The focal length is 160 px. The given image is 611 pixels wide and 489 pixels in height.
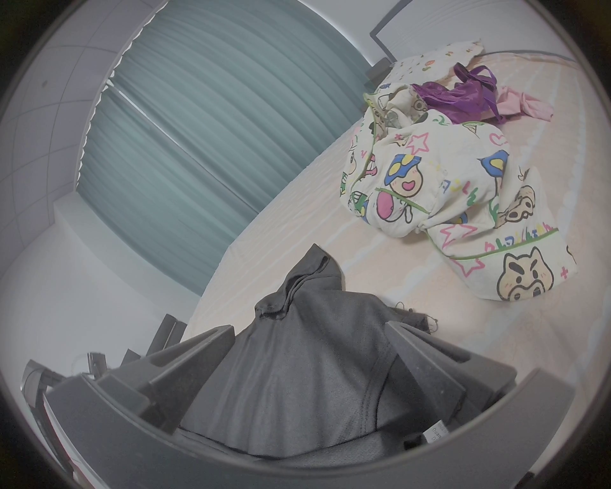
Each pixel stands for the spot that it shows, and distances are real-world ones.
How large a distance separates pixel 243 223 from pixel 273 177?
565 mm

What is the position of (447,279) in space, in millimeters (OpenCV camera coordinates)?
(121, 29, 111)

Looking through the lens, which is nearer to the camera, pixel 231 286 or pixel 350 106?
pixel 231 286

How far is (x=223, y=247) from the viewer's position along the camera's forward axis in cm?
178.5

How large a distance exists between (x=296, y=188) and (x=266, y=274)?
21.45 inches

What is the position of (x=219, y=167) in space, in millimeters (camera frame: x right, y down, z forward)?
(-775, -698, 1304)

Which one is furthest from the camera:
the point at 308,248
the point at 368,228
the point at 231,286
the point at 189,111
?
the point at 189,111

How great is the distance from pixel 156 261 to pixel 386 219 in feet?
8.76

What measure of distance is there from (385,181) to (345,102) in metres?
1.54

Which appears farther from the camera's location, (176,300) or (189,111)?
(176,300)

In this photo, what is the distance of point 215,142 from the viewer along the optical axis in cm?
118.5

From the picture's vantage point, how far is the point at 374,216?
14.9 centimetres

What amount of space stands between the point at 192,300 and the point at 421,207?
2745mm

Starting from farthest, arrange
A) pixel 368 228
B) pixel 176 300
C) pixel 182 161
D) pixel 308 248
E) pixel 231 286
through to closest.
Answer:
pixel 176 300, pixel 182 161, pixel 231 286, pixel 308 248, pixel 368 228

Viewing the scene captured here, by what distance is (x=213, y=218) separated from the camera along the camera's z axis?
158.0 centimetres

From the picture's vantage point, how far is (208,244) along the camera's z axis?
5.737 feet

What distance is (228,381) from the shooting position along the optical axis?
0.21m

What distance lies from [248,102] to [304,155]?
0.66 meters

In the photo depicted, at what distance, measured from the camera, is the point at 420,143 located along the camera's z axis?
4.49 inches

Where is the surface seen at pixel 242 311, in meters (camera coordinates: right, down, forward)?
(-0.142, 0.153, 0.349)

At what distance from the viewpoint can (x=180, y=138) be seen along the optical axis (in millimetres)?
1096

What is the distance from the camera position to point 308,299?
0.18 metres
